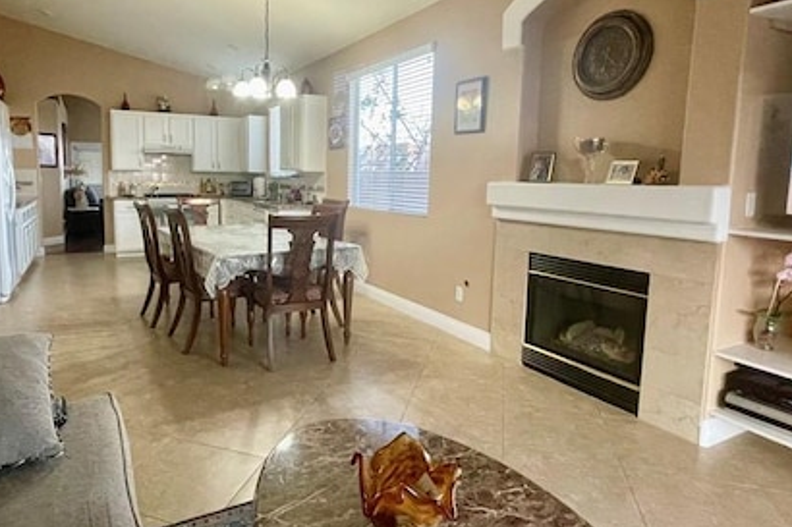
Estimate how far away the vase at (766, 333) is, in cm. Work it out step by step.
Opposite edges: (766, 310), (766, 350)
Actual span ≈ 19.2 cm
Span in pixels = 350 - 310 = 40 px
Focal length ≈ 490 px
Depth = focal length · actual span / span in pixels = 490 · 19.2 / 40 = 235.2 cm
